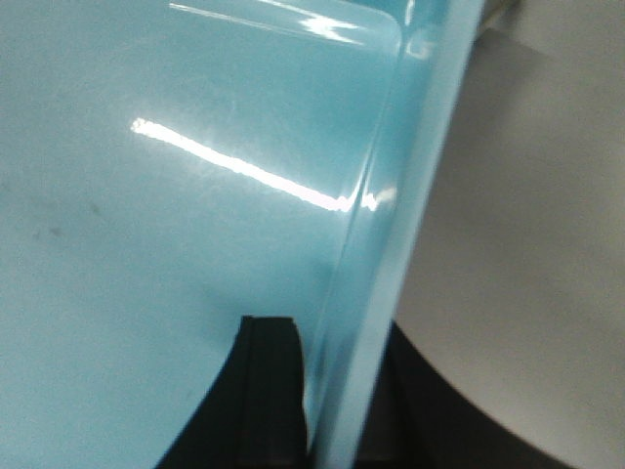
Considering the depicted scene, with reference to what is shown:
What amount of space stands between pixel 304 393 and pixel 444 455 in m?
0.033

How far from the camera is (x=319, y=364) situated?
12.4 centimetres

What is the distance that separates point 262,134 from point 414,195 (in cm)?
6.8

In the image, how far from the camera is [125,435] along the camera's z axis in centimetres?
15.7

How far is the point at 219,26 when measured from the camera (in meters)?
0.177

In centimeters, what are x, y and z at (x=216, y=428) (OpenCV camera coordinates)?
(-1.4, 3.1, 7.1)

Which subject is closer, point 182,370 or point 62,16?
point 182,370

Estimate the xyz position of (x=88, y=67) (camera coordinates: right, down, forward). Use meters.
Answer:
(-0.080, -0.054, 0.175)

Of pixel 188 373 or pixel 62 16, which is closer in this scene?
pixel 188 373

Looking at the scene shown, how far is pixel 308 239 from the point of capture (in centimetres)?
16.0

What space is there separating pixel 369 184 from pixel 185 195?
62 mm

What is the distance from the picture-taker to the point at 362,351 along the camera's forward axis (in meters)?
0.081

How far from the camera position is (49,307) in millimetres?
164

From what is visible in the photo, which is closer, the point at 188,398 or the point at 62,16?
the point at 188,398

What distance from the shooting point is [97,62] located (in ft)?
0.574

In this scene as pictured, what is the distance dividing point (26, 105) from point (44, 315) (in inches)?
2.98

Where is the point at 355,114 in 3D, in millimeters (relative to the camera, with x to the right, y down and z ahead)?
(15, -36, 168)

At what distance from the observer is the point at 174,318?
0.158m

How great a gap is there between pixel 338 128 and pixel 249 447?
0.387 ft

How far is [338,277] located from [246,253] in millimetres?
31

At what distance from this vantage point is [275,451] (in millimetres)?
68
